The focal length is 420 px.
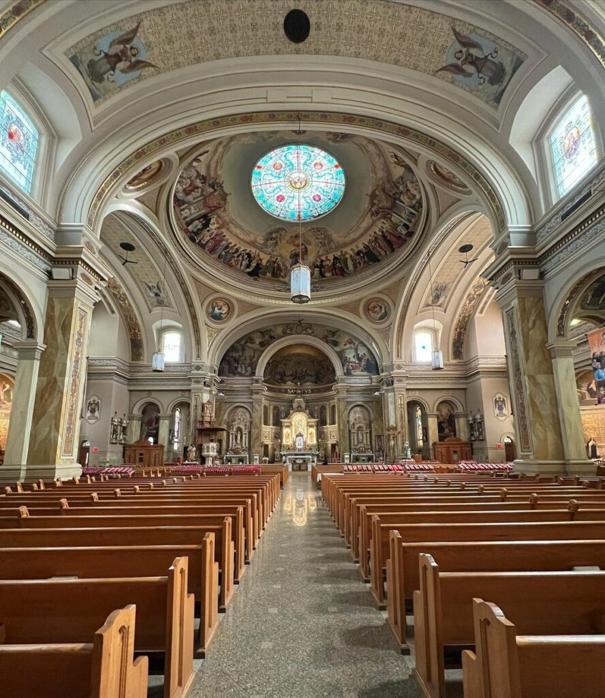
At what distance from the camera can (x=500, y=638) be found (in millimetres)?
1202

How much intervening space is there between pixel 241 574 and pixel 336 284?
19.7m

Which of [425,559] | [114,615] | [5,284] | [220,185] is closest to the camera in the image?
[114,615]

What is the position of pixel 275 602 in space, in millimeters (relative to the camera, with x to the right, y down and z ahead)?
(-223, 2107, 3490)

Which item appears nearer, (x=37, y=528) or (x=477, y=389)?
(x=37, y=528)

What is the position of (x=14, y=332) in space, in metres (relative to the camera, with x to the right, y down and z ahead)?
(-10.96, -0.61, 16.00)

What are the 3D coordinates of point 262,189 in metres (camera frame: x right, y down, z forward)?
(-1.97, -7.88, 20.83)

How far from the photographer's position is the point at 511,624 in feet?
3.78

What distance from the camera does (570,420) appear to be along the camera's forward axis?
30.2 feet

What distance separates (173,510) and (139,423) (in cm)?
1973

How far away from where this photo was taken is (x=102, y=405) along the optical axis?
20.1 m

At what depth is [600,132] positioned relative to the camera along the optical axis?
834cm

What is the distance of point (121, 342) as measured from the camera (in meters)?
21.2

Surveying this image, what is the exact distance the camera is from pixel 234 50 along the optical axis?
9.67m

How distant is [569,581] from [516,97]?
10.7 m

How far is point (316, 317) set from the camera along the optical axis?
80.4 feet

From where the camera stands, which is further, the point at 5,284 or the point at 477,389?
the point at 477,389

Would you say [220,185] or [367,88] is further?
[220,185]

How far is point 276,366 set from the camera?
29.4 metres

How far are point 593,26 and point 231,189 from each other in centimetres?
1525

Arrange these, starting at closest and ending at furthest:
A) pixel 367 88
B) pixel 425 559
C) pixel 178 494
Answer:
pixel 425 559, pixel 178 494, pixel 367 88

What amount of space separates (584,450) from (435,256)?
11737mm

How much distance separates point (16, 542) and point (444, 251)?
18676mm
